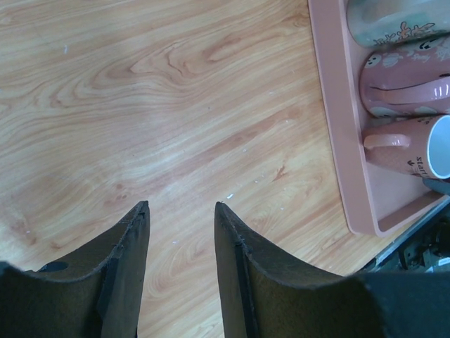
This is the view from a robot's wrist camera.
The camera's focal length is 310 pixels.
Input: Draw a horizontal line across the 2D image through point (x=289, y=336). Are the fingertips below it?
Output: No
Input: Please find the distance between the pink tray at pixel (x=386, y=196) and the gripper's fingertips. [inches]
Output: 16.0
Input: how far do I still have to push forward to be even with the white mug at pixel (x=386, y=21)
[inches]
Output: 9.8
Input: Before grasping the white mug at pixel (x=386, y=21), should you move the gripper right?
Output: Yes
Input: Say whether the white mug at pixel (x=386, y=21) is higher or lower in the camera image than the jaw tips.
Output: Higher
